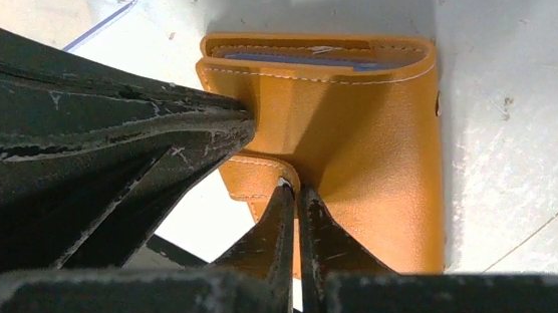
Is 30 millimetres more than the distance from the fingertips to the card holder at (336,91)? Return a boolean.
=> false
